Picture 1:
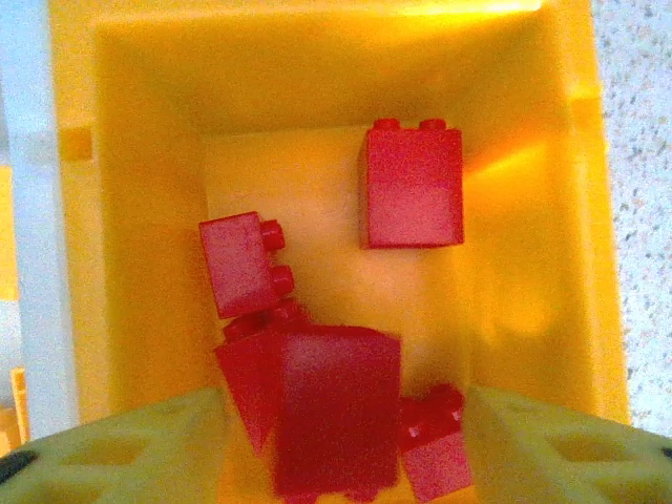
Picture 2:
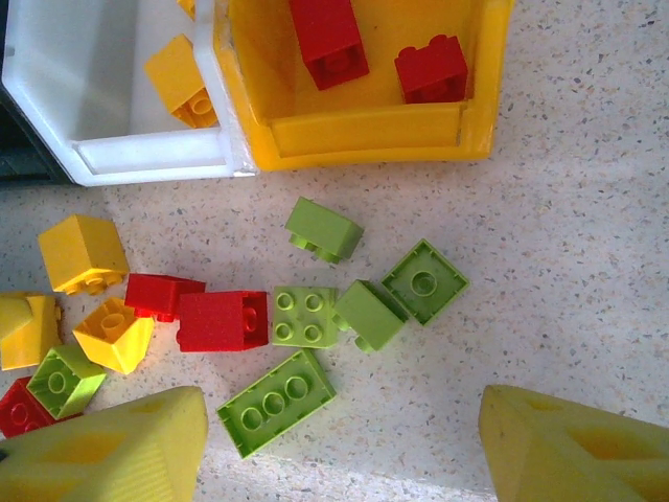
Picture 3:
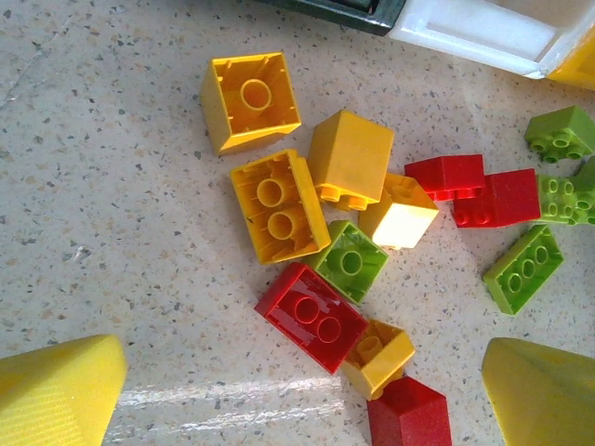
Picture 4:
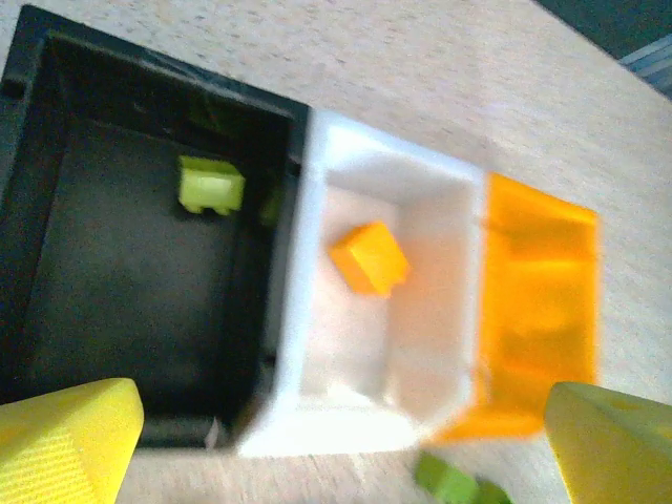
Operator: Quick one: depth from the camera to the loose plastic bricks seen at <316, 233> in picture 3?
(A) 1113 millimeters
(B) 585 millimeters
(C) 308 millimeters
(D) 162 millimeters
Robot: D
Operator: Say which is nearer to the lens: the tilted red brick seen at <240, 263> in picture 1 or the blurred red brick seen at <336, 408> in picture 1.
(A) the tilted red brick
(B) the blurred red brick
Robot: B
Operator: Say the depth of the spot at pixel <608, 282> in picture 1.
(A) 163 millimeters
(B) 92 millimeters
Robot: B
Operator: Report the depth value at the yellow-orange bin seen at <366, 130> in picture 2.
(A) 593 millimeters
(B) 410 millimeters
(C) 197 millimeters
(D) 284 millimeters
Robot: C
